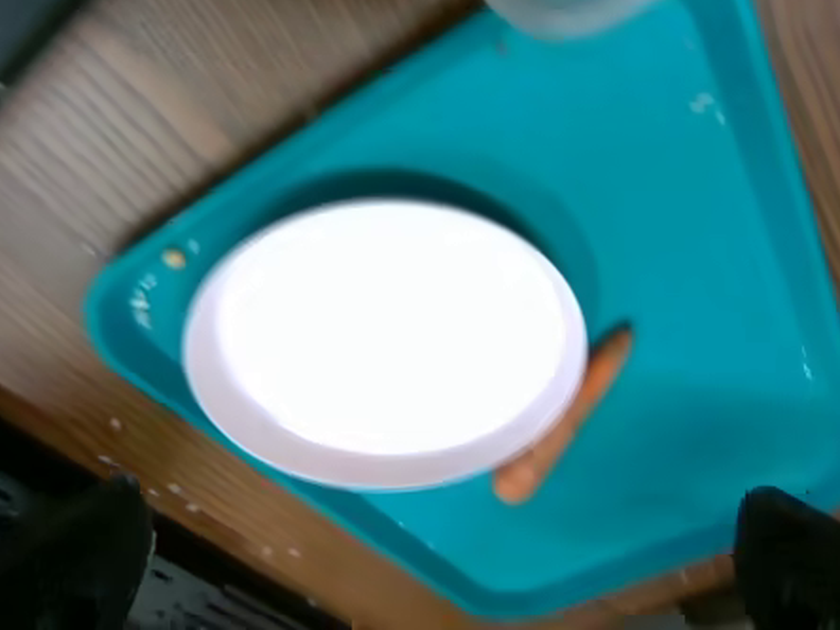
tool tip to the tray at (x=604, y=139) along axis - 181 mm
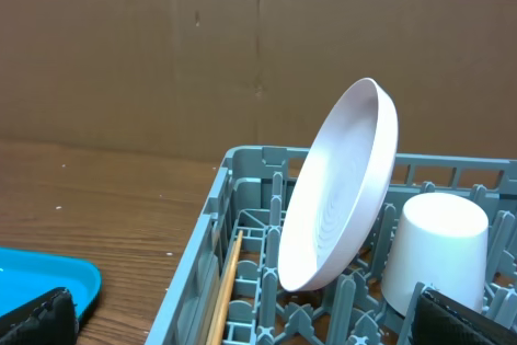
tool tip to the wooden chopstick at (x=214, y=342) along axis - 113 mm
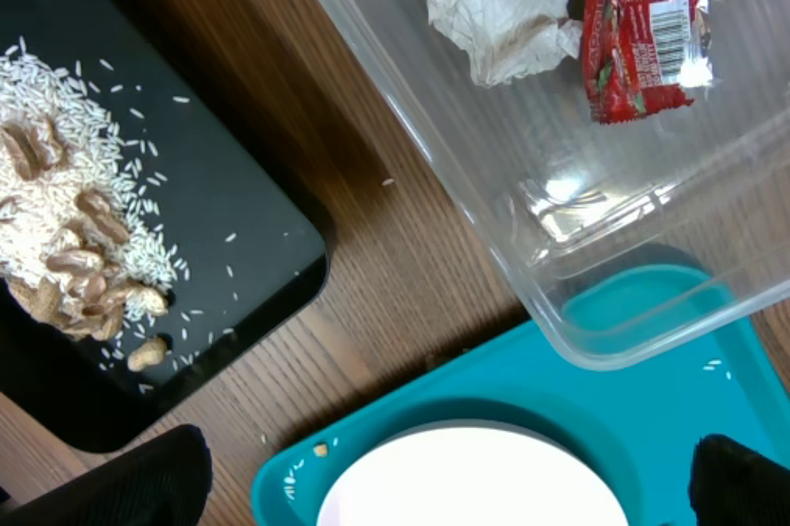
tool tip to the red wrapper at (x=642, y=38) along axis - 148 mm
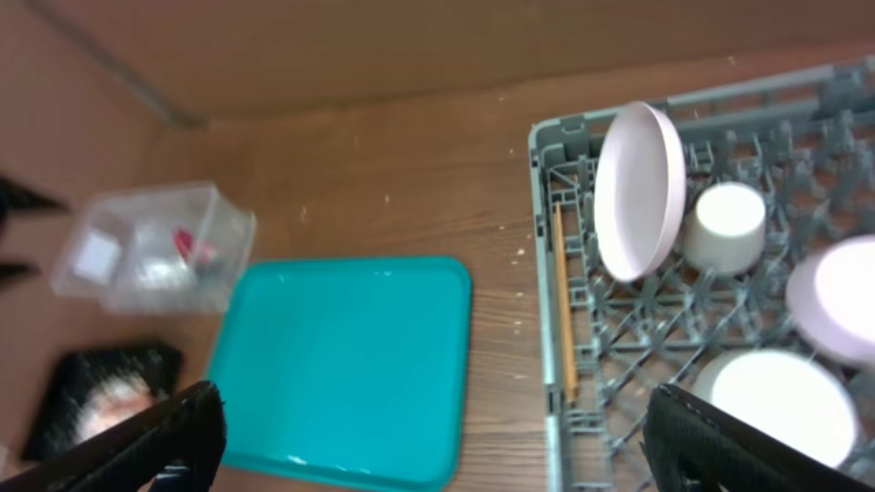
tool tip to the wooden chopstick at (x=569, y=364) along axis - 327 mm
